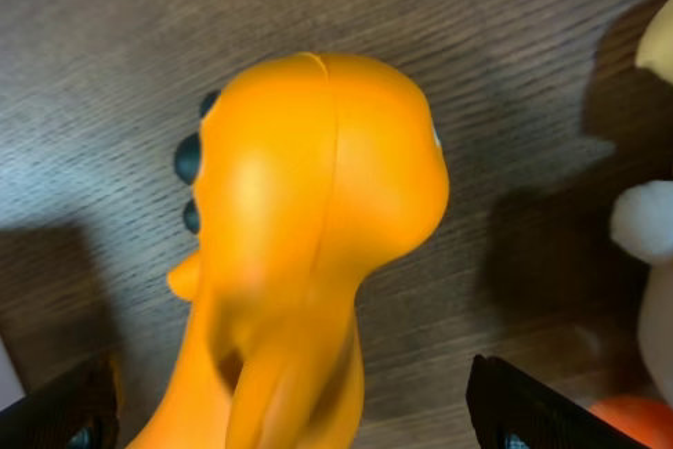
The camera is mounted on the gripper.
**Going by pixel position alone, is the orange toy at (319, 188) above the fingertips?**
Yes.

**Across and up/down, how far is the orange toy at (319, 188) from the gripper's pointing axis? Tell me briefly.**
Move 0.1 in to the right and 1.3 in up.

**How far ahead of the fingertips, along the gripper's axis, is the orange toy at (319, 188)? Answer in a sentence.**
Along the gripper's pointing direction, the orange toy at (319, 188) lies ahead of the fingertips by 0.9 in.

